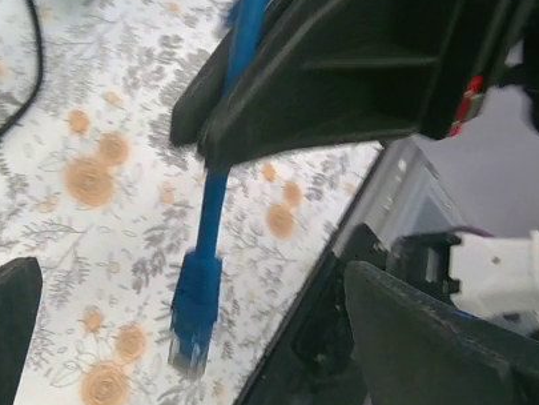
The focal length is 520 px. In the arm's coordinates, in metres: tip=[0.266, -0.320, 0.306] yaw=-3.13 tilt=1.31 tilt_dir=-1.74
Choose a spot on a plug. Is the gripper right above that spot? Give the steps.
Plug: pixel (194, 316)
Spot straight below the gripper: (188, 272)
Error right in the image ≈ 0.008 m
Error up in the image ≈ -0.010 m
Image right, in the arm's axes = (cos(yaw), sin(yaw)) = (cos(-3.13), sin(-3.13)) = (-1.000, -0.012)
Image up, in the arm's axes = (-sin(yaw), cos(yaw)) = (0.012, -1.000)
Move = error right × image right + error up × image up = 0.008 × (-1.000, -0.012) + (-0.010) × (0.012, -1.000) = (-0.008, 0.010) m
Goal = tip + move = (0.266, -0.320) + (-0.008, 0.010) = (0.258, -0.310) m
Length of the move = √((-0.008)² + 0.010²) = 0.013 m
Lined up (within 0.02 m)? 0.013 < 0.02, so yes
